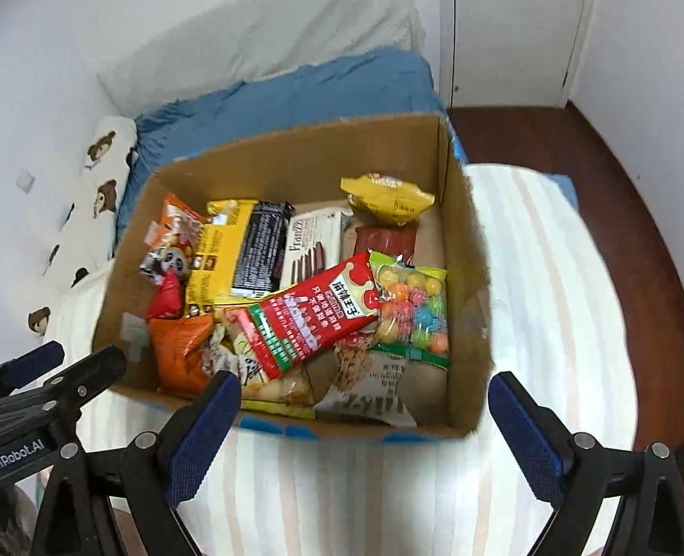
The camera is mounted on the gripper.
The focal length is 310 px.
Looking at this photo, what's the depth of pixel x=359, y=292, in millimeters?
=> Depth: 270 millimeters.
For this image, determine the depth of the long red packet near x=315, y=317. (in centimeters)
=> Roughly 25.5 centimeters.
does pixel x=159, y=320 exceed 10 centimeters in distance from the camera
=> Yep.
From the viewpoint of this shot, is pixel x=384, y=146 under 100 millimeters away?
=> Nope.
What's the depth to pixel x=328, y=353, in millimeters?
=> The camera is 284 millimeters from pixel x=328, y=353.
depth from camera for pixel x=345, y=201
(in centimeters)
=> It's roughly 34.7 centimeters from the lens.
